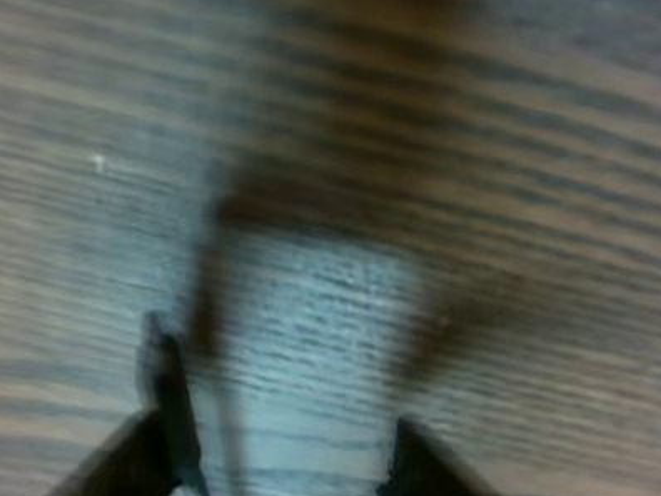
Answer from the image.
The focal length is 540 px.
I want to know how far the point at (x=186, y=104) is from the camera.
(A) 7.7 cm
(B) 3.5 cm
A
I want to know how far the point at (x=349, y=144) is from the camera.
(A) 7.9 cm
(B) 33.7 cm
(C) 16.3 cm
A
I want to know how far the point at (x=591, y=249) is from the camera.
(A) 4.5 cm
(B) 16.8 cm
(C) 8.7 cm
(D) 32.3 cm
C
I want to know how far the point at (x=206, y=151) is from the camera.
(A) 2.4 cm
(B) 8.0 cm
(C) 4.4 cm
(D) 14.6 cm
B
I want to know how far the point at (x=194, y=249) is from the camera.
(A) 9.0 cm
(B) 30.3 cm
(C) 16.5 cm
A
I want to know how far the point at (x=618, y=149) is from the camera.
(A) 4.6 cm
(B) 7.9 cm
B
